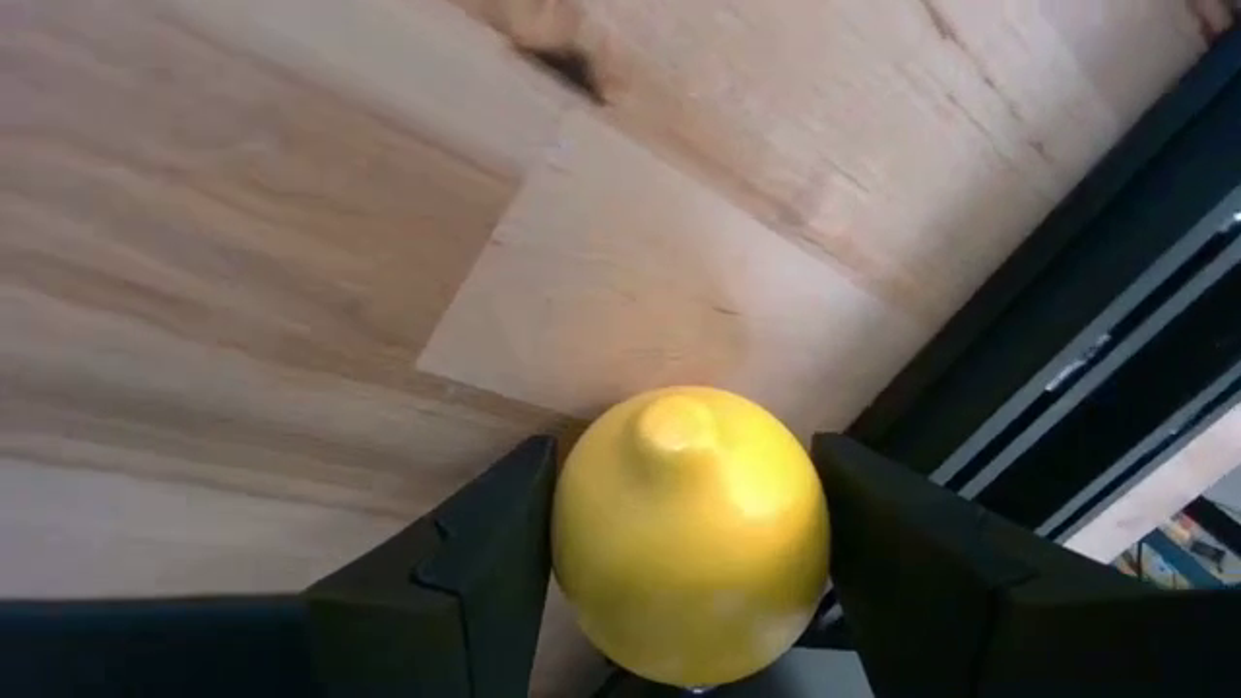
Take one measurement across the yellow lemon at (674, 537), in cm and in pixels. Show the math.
Actual span ≈ 4.0 cm
Edge pixels: (553, 537), (827, 537)
Span in the image = 827 − 553 = 274 px
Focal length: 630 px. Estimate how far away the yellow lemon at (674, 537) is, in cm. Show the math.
Depth = focal length × actual span / span in the image = 630 × 4.0 / 274 = 9.2 cm
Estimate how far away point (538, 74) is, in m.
0.09
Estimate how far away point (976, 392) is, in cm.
14.4
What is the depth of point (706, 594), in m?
0.09
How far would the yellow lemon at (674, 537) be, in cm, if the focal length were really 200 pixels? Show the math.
Depth = focal length × actual span / span in the image = 200 × 4.0 / 274 = 2.9 cm
